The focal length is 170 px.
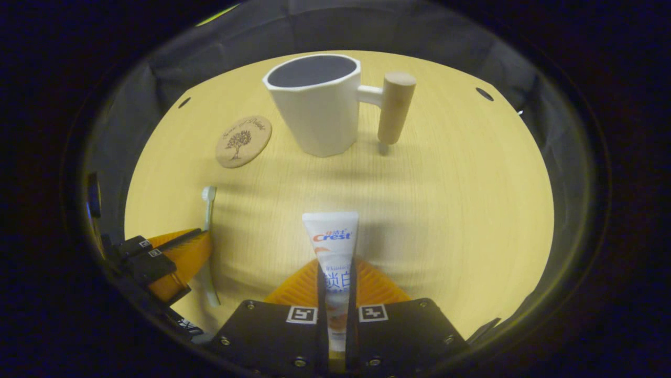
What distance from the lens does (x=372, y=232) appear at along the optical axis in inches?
6.05

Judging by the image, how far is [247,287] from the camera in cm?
14.3

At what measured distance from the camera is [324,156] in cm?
18.0

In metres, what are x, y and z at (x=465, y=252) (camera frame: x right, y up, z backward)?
(0.146, -0.076, -0.136)

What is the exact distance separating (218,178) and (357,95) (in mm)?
203

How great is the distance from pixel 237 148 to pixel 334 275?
20.9 cm

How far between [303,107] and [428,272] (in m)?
0.20

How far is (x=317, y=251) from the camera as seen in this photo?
0.422 feet

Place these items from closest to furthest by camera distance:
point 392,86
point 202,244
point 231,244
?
point 392,86 < point 202,244 < point 231,244

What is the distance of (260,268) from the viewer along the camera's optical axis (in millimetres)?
150

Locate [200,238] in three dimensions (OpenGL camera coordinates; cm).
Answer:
(-15.1, -5.6, -13.4)

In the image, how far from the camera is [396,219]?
0.16 metres

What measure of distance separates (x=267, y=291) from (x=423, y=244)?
174 mm

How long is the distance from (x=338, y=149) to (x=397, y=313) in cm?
16.7

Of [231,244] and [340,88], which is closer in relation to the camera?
[340,88]

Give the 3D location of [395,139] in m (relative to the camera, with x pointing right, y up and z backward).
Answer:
(0.056, 0.058, -0.146)

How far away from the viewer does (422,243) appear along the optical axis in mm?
146

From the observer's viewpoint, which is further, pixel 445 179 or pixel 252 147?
pixel 252 147

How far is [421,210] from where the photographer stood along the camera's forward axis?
156 mm

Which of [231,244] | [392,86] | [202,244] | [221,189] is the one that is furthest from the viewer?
[221,189]

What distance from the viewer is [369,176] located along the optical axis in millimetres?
171

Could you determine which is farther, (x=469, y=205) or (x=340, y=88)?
(x=469, y=205)

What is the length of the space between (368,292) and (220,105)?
0.41 m
